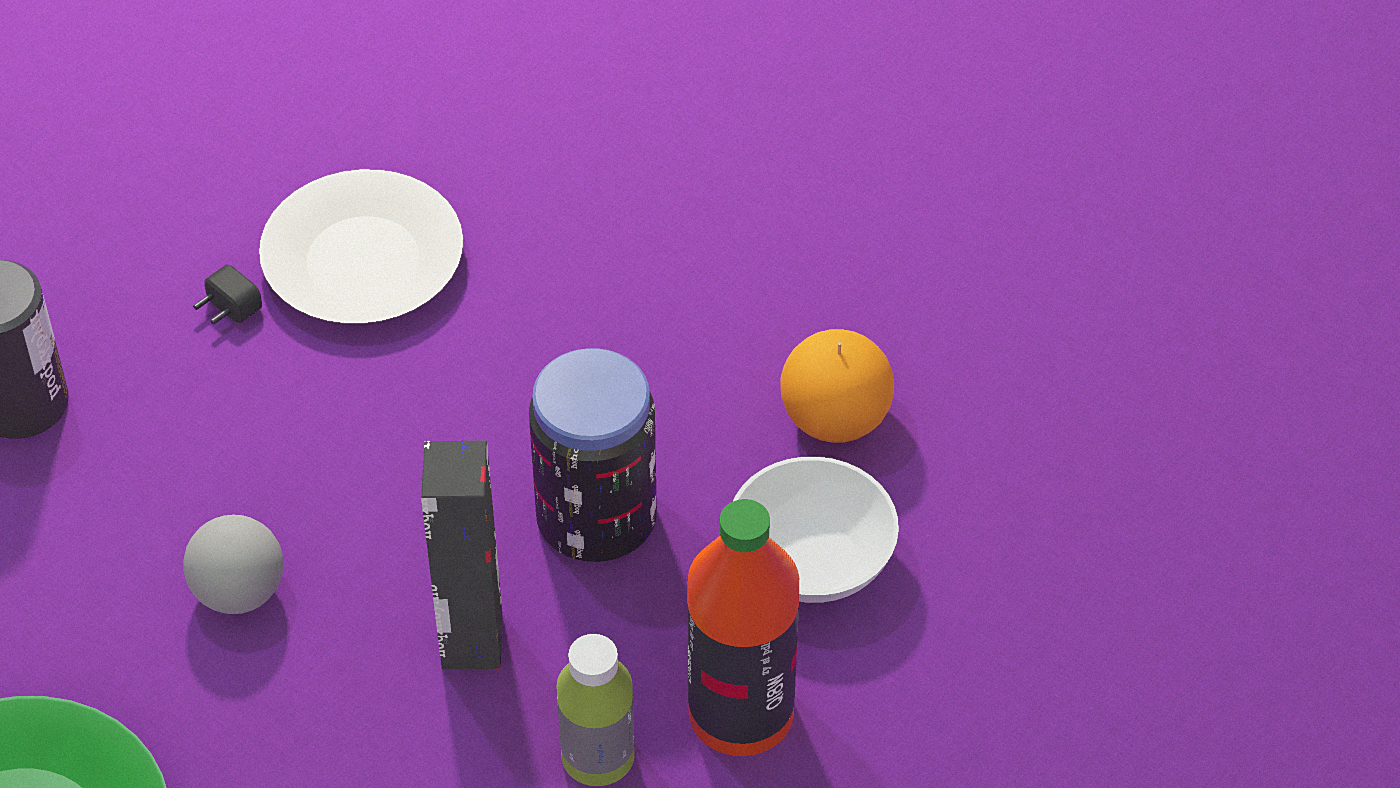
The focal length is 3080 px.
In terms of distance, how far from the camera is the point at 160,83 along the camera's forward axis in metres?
2.353

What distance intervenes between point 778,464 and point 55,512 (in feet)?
1.625

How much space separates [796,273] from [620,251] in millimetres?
130

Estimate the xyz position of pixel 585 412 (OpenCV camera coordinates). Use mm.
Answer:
(-74, 12, 1982)

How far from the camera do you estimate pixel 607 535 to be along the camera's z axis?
80.66 inches

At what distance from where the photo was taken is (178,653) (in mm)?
2033

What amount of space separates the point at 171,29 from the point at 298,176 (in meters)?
0.189

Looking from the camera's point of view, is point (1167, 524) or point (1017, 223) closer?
point (1167, 524)

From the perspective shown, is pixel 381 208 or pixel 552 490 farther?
pixel 381 208

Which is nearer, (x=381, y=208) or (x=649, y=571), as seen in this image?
(x=649, y=571)

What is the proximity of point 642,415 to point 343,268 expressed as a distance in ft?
1.150

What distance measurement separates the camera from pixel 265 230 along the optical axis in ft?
7.334

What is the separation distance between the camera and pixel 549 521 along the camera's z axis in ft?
6.748

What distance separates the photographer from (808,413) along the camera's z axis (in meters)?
2.099

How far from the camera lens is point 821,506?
209.4 cm

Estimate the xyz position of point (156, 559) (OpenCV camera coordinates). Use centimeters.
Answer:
(-36.7, 11.2, 208.0)

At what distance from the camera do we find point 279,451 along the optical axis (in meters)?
2.136
